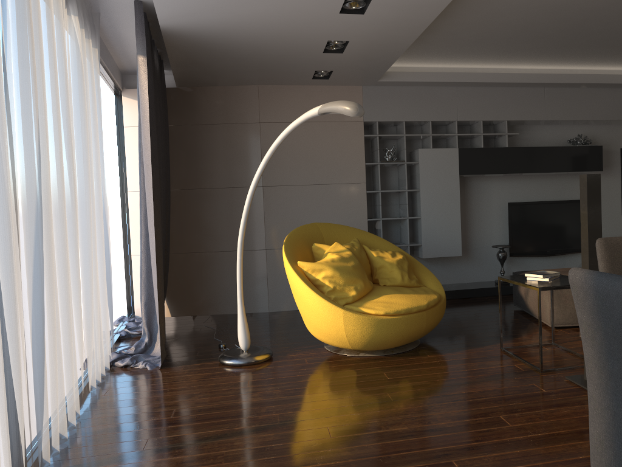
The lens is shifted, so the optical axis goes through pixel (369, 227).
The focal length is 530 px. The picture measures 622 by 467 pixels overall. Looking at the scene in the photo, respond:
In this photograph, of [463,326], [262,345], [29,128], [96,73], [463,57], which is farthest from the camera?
[463,57]

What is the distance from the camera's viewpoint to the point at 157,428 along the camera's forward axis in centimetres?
283

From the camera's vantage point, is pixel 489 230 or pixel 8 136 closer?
pixel 8 136

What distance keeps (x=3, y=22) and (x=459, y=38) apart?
3.85 m

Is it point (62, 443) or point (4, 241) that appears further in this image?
point (62, 443)

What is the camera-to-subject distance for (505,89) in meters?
6.43

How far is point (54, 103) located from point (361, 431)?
2.31m

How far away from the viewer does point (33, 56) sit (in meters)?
2.34

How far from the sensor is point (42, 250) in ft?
7.70

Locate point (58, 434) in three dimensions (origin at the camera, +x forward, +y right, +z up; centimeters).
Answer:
(254, -148, -98)

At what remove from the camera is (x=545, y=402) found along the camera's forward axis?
297 centimetres

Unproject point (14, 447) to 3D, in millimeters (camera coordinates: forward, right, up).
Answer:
(2034, -1354, -835)

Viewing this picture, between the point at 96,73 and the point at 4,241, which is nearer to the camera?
the point at 4,241

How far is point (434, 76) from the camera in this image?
601 centimetres

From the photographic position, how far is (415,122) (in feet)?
20.7

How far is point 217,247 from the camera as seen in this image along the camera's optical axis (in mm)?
5882

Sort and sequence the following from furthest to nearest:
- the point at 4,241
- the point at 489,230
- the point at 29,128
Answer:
the point at 489,230 > the point at 29,128 > the point at 4,241

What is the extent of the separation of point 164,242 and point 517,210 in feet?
13.8

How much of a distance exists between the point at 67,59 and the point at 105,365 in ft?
6.90

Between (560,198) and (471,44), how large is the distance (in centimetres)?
271

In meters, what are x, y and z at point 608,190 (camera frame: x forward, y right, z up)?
(7.19, 3.22, 0.51)

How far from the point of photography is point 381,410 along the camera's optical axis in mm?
2953

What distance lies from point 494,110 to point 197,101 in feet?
11.2
